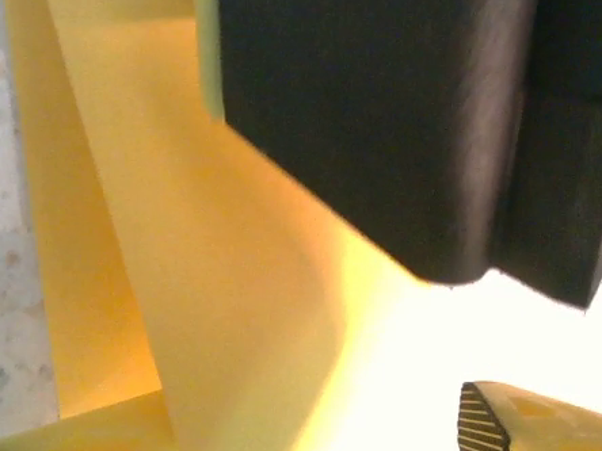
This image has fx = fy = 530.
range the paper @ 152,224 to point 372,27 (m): 0.061
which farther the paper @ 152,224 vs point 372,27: paper @ 152,224
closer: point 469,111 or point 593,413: point 469,111
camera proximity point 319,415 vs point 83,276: point 83,276
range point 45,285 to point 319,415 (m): 0.071
